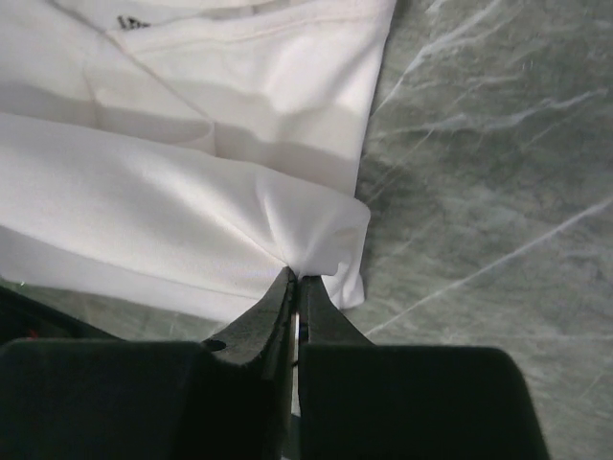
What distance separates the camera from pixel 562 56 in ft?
0.461

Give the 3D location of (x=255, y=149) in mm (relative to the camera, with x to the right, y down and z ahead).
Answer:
(-31, -42, 200)

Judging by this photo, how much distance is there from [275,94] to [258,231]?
70 mm

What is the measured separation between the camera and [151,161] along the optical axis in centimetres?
15.4

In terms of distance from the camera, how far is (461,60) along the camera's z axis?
152mm

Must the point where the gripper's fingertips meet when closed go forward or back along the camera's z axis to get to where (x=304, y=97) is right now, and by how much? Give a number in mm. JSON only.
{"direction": "forward", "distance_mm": 22}

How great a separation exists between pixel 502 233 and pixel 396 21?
0.380ft

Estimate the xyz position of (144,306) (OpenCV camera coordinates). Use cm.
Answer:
(-16.1, 7.4, 35.4)

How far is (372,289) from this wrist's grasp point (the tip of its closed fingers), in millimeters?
110

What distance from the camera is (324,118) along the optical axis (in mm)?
177

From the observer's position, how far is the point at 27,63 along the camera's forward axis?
0.694 feet

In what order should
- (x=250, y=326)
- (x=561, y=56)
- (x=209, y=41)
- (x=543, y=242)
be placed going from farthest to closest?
1. (x=543, y=242)
2. (x=209, y=41)
3. (x=561, y=56)
4. (x=250, y=326)

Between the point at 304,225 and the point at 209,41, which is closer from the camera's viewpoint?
the point at 304,225

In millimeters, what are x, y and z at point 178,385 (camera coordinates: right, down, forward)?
(-11, 13, 31)

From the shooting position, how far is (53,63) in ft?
0.678

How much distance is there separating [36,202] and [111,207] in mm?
34

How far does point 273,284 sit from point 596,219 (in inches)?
6.16

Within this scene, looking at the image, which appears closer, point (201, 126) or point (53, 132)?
point (53, 132)

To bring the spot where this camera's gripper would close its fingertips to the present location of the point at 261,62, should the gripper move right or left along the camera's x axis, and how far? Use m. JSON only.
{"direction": "left", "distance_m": 0.018}

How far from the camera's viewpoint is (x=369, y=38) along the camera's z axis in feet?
0.475

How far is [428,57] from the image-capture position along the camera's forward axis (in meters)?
0.154

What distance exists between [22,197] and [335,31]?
0.148 meters

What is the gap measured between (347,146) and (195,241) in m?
0.084

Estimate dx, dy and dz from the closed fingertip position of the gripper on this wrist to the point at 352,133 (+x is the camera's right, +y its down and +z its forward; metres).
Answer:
(0.024, -0.063, 0.029)

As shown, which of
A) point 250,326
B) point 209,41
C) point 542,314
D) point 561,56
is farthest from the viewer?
point 542,314

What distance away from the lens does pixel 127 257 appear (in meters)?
0.158
